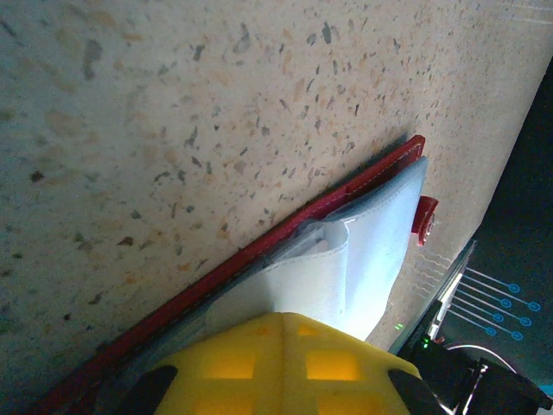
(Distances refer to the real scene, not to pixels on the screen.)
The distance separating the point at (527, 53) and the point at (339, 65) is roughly 12.8 inches.
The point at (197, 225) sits 2.7 inches from the camera.
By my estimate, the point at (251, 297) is 3.3 inches from the camera.
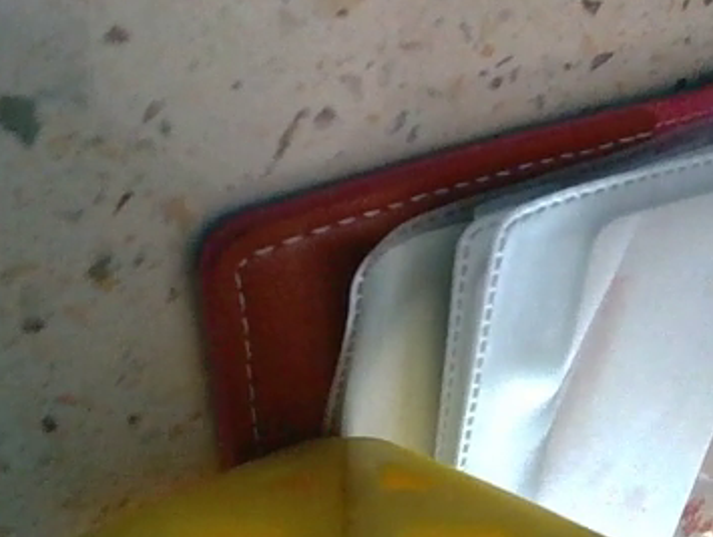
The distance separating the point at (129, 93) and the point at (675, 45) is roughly 2.8 inches.
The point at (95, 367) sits 2.9 inches from the camera.
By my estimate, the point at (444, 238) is 3.3 inches from the camera.
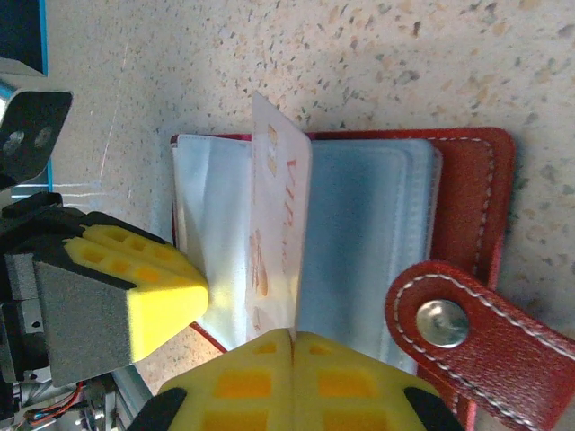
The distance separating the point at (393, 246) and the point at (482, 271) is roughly 0.9 inches.
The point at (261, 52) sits 5.4 inches from the camera.
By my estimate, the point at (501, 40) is 3.0 inches from the camera.
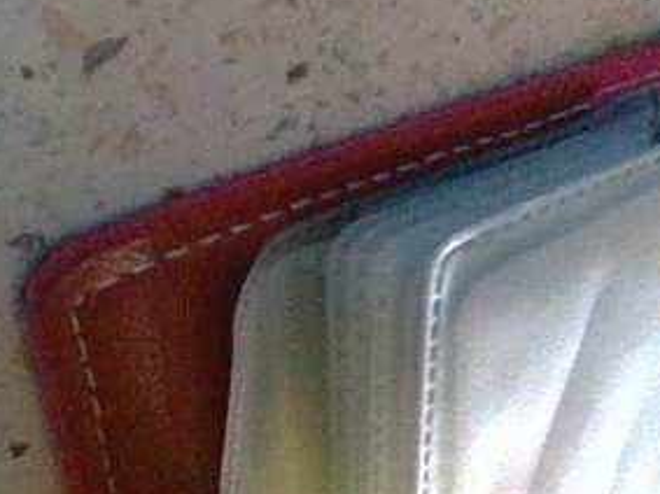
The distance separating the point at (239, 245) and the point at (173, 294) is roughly 0.3 inches.
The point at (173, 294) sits 2.8 inches from the camera.
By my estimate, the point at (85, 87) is 2.5 inches from the camera.
